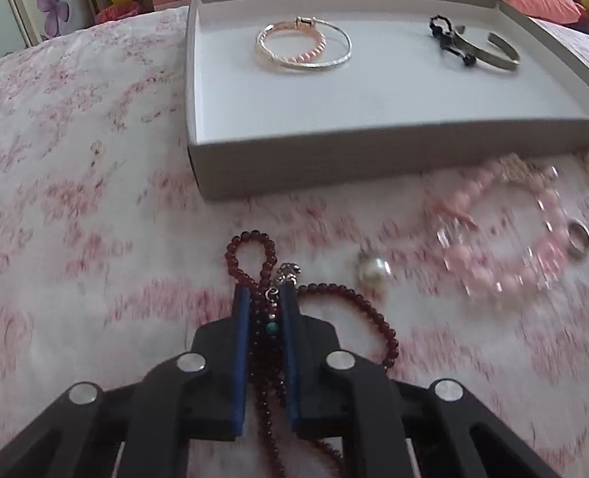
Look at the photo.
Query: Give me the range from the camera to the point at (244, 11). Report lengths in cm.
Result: 25.1cm
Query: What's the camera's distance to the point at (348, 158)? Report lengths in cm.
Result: 14.7cm
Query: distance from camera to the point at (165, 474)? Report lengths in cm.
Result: 4.3cm
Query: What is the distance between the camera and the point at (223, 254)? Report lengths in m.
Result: 0.143m
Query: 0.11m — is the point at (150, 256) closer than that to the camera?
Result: No
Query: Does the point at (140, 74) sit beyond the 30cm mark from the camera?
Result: No
